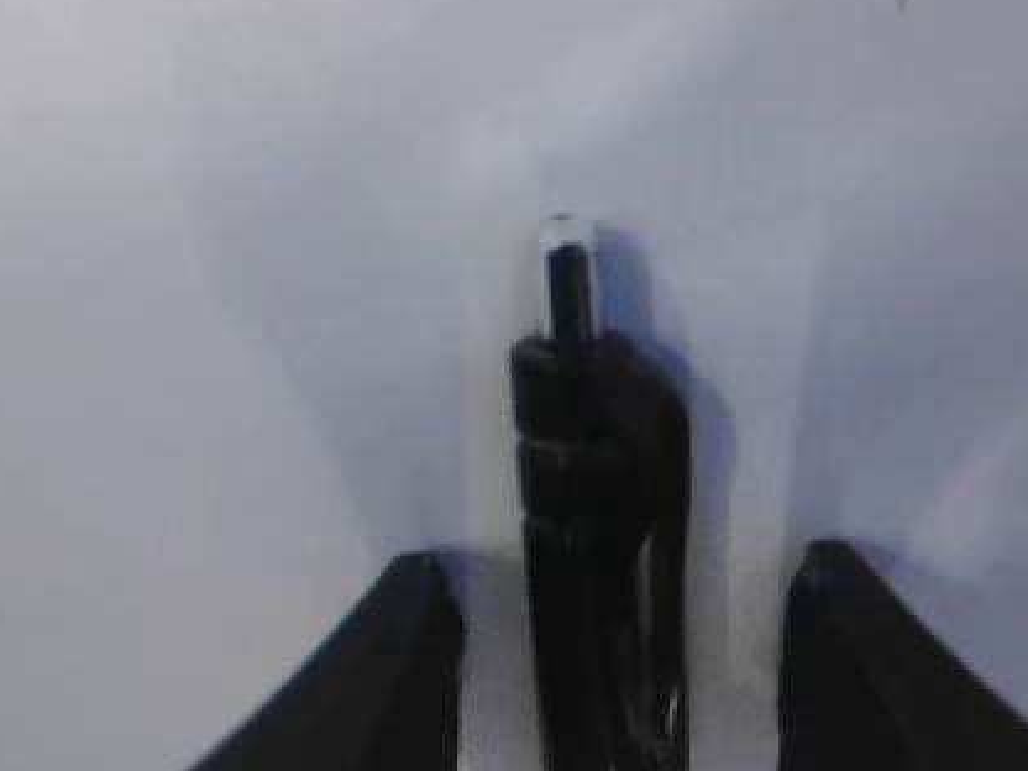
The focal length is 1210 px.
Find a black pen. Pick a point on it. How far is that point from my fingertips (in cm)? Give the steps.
Where the fingertips would meet: pixel (612, 585), depth: about 12.1 cm
Black pen: pixel (604, 426), depth: about 10.8 cm
Forward = object depth - fingertip depth = 10.8 - 12.1 = -1.3 cm
Right of the fingertips: about -0.1 cm
Down from the fingertips: about -1.7 cm
Distance = sqrt(forward^2 + right^2 + down^2) = sqrt((-1.3)^2 + (-0.1)^2 + (-1.7)^2) = 2.1 cm
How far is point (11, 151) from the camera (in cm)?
11.3
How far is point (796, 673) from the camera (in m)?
0.109
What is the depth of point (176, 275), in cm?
11.5
